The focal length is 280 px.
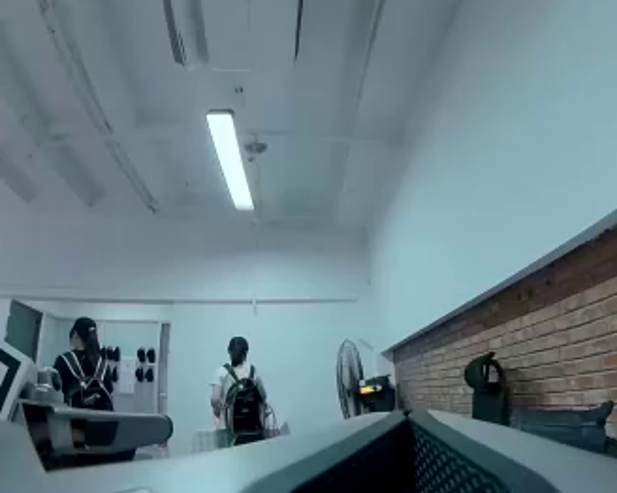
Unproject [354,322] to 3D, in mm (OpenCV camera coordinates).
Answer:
(516, 904, 3293)

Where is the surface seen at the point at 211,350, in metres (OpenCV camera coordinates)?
(-1.144, 1.144, 3.247)

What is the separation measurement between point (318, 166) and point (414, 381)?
2.285 meters

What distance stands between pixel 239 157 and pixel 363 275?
6.574 ft

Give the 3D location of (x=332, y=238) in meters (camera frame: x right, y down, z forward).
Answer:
(0.301, -0.113, 3.801)

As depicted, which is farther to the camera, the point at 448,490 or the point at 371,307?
the point at 371,307

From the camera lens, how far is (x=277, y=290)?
3.515 meters

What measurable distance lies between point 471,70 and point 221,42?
4.599ft

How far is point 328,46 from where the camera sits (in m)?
1.851

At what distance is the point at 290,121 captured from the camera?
247.0 cm

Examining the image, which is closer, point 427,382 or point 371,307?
point 427,382

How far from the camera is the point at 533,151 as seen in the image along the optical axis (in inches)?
30.43

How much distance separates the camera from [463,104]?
4.230ft

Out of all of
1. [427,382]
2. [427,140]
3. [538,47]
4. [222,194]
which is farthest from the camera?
[222,194]

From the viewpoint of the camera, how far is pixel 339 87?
2123 millimetres

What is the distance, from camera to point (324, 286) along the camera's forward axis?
3.514 meters

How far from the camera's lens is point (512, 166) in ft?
2.933

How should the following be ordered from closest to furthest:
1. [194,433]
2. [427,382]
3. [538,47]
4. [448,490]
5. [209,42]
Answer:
[448,490]
[538,47]
[209,42]
[427,382]
[194,433]

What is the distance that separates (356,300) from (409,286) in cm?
137.8

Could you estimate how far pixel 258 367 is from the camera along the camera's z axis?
312.6 centimetres

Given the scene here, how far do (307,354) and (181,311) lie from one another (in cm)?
158.7

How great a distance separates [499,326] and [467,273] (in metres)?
0.315
